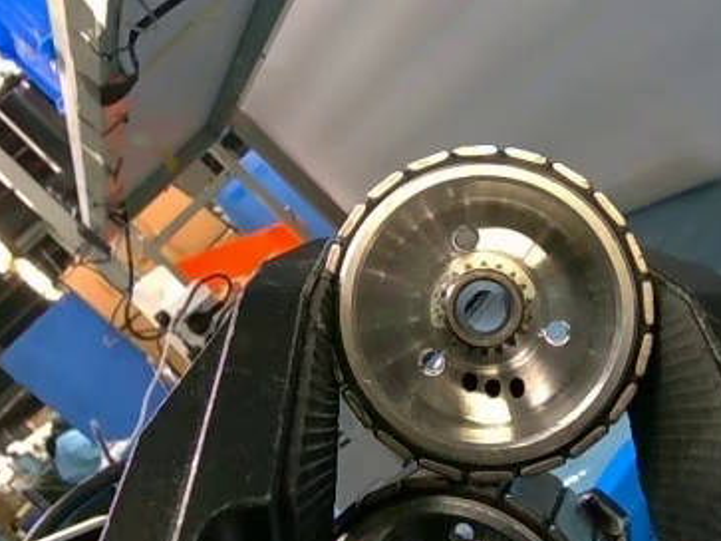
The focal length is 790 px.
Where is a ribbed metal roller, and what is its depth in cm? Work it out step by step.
Pixel: (495, 289)
Opposite edges: (479, 148), (510, 477)
Size in pixels = sqrt((510 - 479)^2 + (477 - 148)^2) = 330 px
Actual size ≈ 3.7 cm
Depth = focal length * actual size / size in pixels = 790 * 3.7 / 330 = 8.9 cm
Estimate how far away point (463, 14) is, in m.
0.773
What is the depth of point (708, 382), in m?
0.072
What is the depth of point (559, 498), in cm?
10.1
